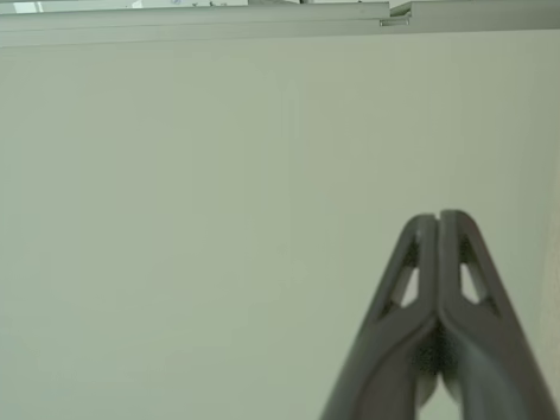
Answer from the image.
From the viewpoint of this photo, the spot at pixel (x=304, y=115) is 759 millimetres away.
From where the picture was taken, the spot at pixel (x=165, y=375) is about 1029 millimetres away.
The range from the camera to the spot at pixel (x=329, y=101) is 744 millimetres.
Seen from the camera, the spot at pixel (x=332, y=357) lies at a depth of 955 millimetres.
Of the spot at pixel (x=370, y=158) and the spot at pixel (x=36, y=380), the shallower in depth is the spot at pixel (x=370, y=158).
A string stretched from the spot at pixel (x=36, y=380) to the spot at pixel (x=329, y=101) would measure 690 millimetres.
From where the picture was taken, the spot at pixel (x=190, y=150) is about 808 millimetres away.
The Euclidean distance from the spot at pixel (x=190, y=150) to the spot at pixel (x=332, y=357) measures 402 millimetres.
